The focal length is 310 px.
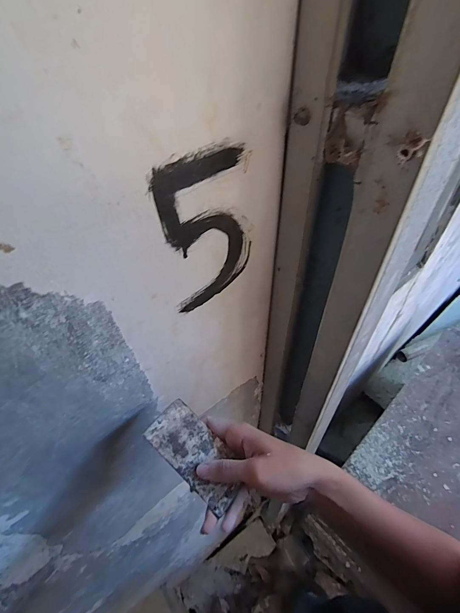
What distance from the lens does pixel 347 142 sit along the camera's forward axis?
212 millimetres

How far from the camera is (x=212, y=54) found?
178 millimetres

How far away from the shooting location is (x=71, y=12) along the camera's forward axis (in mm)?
130

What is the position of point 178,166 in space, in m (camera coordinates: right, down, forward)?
(-0.034, -0.092, 0.202)

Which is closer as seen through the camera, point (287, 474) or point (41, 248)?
point (41, 248)

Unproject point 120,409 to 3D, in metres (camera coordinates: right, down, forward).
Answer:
(-0.109, 0.102, 0.306)

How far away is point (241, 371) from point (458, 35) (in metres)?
0.391

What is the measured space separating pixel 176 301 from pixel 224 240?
0.068 m

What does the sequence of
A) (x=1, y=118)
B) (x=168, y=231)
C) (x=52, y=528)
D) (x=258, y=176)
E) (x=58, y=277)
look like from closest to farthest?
(x=1, y=118), (x=58, y=277), (x=168, y=231), (x=258, y=176), (x=52, y=528)

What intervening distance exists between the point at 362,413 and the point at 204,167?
1.601 meters

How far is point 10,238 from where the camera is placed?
16.1 cm

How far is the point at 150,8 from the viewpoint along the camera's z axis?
0.147m

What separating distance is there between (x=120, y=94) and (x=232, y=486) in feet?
1.038

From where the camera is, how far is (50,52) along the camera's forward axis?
131 millimetres

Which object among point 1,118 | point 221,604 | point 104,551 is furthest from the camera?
point 221,604

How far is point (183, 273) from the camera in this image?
0.851 ft

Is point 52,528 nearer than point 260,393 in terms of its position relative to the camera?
Yes

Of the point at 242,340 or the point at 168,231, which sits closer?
the point at 168,231

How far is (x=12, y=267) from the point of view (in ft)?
0.552

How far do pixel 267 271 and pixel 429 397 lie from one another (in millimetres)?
997

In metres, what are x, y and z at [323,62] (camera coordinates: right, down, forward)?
(0.060, -0.157, 0.197)

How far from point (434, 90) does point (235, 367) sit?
1.141 ft

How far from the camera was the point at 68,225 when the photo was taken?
17.6cm
